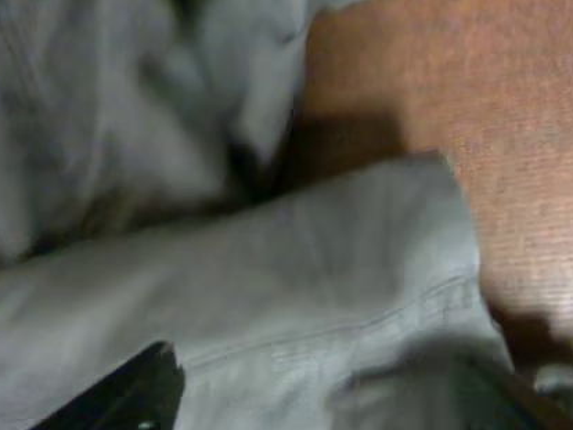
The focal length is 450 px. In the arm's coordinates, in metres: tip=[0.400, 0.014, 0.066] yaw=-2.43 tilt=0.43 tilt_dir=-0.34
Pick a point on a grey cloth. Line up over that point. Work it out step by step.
Grey cloth: at (89, 76)
Where the gripper would land: (338, 317)
Offset right in the image ≈ -0.067 m
Offset up in the image ≈ 0.067 m
Image right, in the arm's axes = (cos(yaw), sin(yaw)) = (cos(-2.43), sin(-2.43)) = (-0.757, -0.653)
Image up, in the arm's axes = (-sin(yaw), cos(yaw)) = (0.653, -0.757)
Move = offset right · image right + offset up · image up = -0.067 · (-0.757, -0.653) + 0.067 · (0.653, -0.757) = (0.094, -0.007) m
Target = tip + move = (0.400, 0.014) + (0.094, -0.007) = (0.494, 0.007) m
Length of the move = √(0.094² + (-0.007)²) = 0.094 m
Lined up before moving (within 0.02 m)? 0.094 ≥ 0.02, so no
